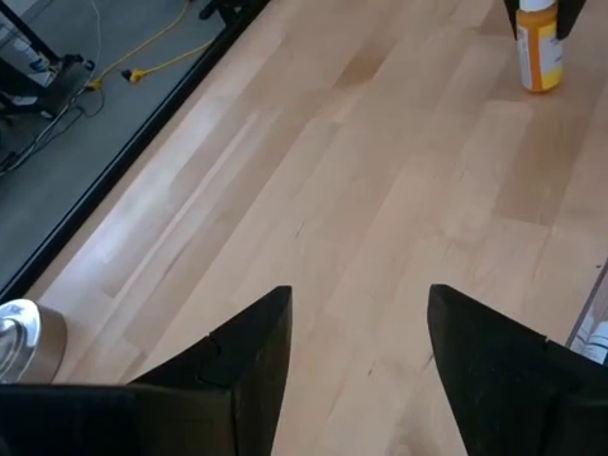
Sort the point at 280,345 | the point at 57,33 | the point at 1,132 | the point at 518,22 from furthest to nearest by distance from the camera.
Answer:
the point at 57,33, the point at 1,132, the point at 518,22, the point at 280,345

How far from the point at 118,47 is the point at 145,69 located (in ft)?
1.851

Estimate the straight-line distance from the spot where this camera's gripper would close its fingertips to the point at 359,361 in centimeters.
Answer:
22.1

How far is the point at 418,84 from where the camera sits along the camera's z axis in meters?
0.459

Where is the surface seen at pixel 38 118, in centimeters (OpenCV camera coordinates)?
(-191.8, -79.3, 297.5)

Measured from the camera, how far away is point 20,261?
207.6cm

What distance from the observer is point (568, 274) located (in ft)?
0.956

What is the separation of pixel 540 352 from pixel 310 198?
36.3 centimetres

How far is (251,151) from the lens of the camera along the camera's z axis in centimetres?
50.2

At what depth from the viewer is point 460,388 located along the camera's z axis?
0.072 meters

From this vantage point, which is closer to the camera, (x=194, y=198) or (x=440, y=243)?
(x=440, y=243)

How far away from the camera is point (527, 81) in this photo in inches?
15.26

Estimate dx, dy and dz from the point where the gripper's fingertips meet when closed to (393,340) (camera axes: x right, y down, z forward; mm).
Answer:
(57, 66, 203)

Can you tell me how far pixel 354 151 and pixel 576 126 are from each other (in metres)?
0.205

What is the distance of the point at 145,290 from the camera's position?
0.439 m

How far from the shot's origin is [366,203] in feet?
1.290

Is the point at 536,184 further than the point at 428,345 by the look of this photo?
Yes

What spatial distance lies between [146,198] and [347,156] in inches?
10.56

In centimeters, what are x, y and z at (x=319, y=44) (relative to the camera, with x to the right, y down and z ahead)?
(2.2, -25.7, 57.5)

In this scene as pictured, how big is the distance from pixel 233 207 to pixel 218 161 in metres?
0.087

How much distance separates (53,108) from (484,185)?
3.334 m

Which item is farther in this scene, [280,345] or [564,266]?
[564,266]

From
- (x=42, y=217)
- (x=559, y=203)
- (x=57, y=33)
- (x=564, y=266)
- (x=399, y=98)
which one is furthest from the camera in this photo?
(x=57, y=33)

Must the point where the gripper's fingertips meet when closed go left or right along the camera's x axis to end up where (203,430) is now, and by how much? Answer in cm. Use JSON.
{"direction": "left", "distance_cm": 2.3}

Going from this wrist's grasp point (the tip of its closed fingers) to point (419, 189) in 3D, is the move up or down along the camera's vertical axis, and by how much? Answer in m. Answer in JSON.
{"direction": "up", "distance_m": 0.056}

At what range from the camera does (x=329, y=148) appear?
45.3 cm

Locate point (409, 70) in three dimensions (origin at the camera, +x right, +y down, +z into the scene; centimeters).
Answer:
(12.4, -18.4, 47.6)
